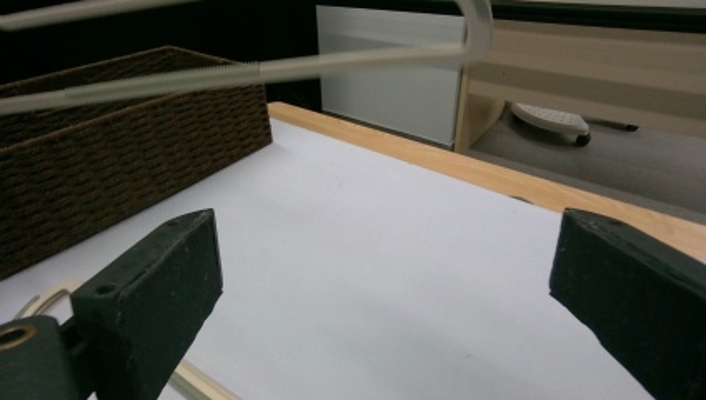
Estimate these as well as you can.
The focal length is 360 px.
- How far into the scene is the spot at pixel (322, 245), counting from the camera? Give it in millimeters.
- 384 mm
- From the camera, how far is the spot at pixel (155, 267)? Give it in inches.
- 2.6 in
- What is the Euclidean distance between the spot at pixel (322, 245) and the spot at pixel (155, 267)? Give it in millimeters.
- 319 mm
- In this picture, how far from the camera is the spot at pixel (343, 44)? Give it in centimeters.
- 163.2 cm
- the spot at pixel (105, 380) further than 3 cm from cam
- Yes
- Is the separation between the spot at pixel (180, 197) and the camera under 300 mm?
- No
